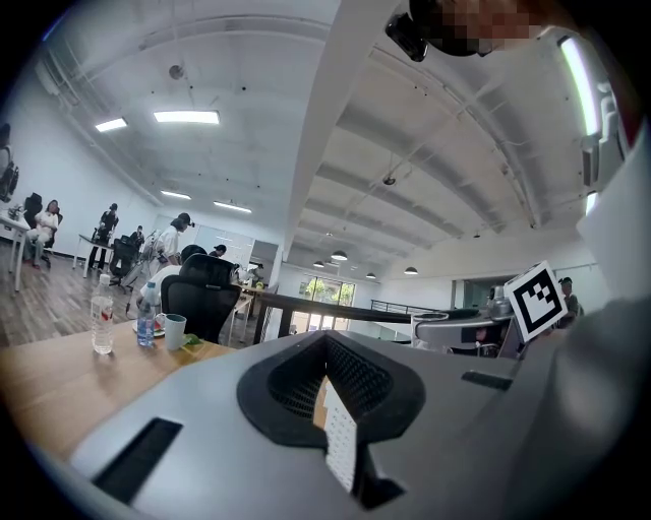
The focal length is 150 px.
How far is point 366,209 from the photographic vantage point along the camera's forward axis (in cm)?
445.1

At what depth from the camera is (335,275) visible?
6.452m

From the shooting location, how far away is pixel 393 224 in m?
4.959

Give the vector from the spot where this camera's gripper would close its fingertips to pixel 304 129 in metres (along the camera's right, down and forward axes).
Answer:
(-0.142, -0.959, 0.782)

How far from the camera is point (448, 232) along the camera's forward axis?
413.1cm

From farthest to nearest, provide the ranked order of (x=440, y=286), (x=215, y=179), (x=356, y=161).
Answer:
(x=440, y=286), (x=215, y=179), (x=356, y=161)

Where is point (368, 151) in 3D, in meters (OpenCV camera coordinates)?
(0.849, -2.013, 2.511)

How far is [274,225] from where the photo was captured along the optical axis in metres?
5.301

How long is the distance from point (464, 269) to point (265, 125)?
664.4 centimetres

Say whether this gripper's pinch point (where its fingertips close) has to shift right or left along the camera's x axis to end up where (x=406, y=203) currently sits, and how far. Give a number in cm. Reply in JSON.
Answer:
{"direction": "right", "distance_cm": 220.6}

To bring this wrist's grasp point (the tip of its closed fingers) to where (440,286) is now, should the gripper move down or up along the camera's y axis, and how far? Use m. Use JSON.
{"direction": "down", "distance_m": 0.989}

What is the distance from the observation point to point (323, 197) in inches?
168.67

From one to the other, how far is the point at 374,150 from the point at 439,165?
126.5 centimetres

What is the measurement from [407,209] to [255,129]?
3.995 m

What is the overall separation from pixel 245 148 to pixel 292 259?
4426 mm

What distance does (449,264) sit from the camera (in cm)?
457.1

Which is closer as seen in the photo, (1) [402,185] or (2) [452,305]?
(1) [402,185]

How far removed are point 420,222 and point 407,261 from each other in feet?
7.138

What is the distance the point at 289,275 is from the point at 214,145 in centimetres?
504.5

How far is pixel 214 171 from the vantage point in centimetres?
357.0

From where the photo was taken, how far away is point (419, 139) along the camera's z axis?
188.9 centimetres

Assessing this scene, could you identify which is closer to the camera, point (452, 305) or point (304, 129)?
point (304, 129)

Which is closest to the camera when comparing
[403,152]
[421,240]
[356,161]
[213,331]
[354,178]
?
[213,331]

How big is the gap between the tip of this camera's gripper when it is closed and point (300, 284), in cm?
632.9

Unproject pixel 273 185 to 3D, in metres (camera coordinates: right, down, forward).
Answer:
(-1.440, -2.079, 4.036)

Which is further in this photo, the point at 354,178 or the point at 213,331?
the point at 354,178

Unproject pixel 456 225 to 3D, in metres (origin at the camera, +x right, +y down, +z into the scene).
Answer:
(4.247, -1.034, 3.999)
